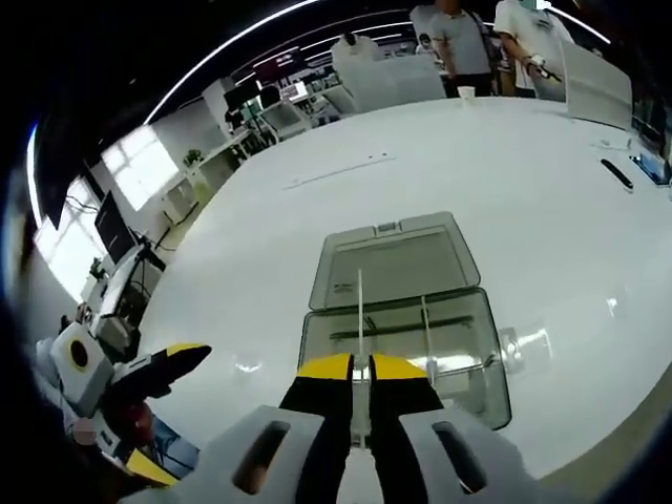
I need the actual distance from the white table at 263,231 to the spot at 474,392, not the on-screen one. 441 mm
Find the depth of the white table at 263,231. 429 mm
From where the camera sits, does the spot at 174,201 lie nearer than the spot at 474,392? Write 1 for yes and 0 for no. 0
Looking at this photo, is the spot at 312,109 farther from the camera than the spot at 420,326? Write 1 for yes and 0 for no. 1
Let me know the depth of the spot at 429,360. 180 mm
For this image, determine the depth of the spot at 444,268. 215 mm
